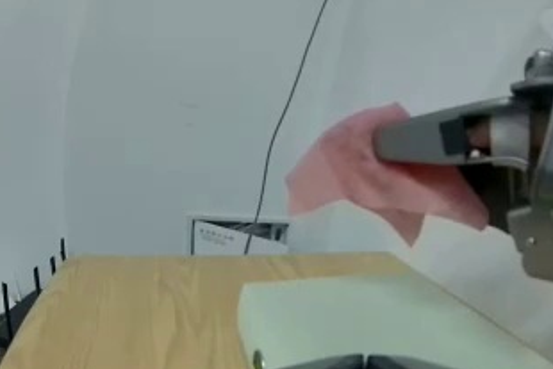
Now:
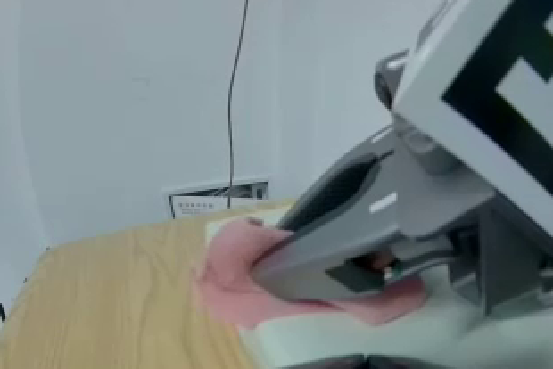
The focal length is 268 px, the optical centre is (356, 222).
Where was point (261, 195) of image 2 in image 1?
[279, 236]
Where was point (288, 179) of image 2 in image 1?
[309, 226]
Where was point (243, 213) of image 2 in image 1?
[263, 258]
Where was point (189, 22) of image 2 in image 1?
[248, 61]
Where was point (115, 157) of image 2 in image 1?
[150, 172]
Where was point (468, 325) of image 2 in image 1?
out of view
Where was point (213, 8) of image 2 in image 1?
[272, 53]
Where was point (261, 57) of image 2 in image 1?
[307, 109]
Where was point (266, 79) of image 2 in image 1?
[308, 130]
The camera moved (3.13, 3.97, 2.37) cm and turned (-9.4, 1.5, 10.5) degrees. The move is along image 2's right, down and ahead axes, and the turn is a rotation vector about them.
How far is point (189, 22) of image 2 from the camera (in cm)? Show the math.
In image 1: (248, 61)
Lens distortion: too large to triangulate
Depth ≈ 50.3 cm
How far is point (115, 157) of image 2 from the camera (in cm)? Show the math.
In image 1: (150, 172)
Lens distortion: too large to triangulate
Depth ≈ 52.0 cm
